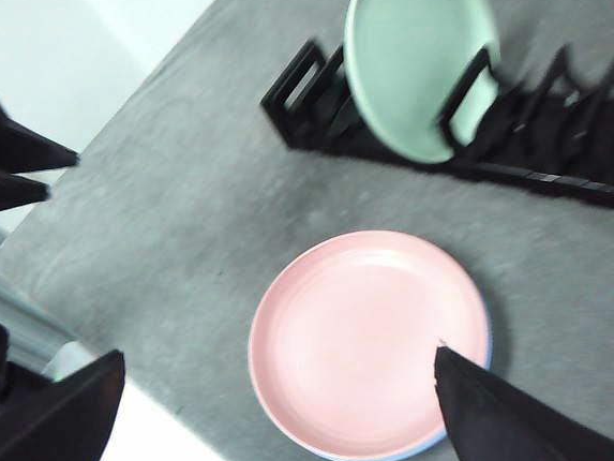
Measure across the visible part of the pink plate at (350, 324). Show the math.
Physical span ≈ 19.9 cm
Edge pixels: (303, 445), (430, 244)
Span in the image = √((430 − 303)² + (445 − 244)²) = 238 px
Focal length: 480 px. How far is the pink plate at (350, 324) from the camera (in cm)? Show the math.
Distance = focal length × physical span ÷ span in the image = 480 × 19.9 ÷ 238 = 40.1 cm
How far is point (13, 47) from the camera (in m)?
1.361
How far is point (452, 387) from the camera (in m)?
0.110
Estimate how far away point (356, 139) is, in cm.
56.0
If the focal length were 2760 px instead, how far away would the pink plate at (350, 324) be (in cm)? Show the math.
Distance = focal length × physical span ÷ span in the image = 2760 × 19.9 ÷ 238 = 230.8 cm
